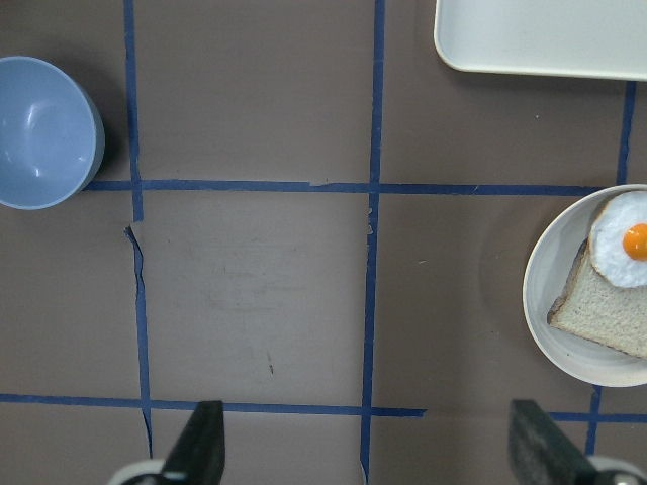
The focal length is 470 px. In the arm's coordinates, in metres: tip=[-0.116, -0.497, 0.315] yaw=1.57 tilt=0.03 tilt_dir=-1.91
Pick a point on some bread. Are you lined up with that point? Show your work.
Bread: pixel (593, 310)
Going straight down, the gripper lands at: (350, 268)
Gap right in the image ≈ 0.238 m
Gap up in the image ≈ -0.043 m
Image right, in the arm's axes = (cos(yaw), sin(yaw)) = (cos(1.57), sin(1.57)) = (0.001, 1.000)
Image up, in the arm's axes = (-sin(yaw), cos(yaw)) = (-1.000, 0.001)
Move = gap right · image right + gap up · image up = 0.238 · (0.001, 1.000) + (-0.043) · (-1.000, 0.001) = (0.043, 0.238) m
New position = tip + move = (-0.116, -0.497) + (0.043, 0.238) = (-0.073, -0.259) m
Distance to move = √(0.043² + 0.238²) = 0.242 m
Lined up (within 0.02 m)? 0.242 ≥ 0.02, so no
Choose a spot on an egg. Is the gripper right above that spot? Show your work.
Egg: pixel (619, 231)
Going straight down, the gripper lands at: (350, 268)
Gap right in the image ≈ 0.252 m
Gap up in the image ≈ 0.036 m
Image right, in the arm's axes = (cos(yaw), sin(yaw)) = (cos(1.57), sin(1.57)) = (0.001, 1.000)
Image up, in the arm's axes = (-sin(yaw), cos(yaw)) = (-1.000, 0.001)
Move = gap right · image right + gap up · image up = 0.252 · (0.001, 1.000) + 0.036 · (-1.000, 0.001) = (-0.036, 0.252) m
New position = tip + move = (-0.116, -0.497) + (-0.036, 0.252) = (-0.152, -0.245) m
Distance to move = √((-0.036)² + 0.252²) = 0.255 m
Lined up (within 0.02 m)? 0.255 ≥ 0.02, so no
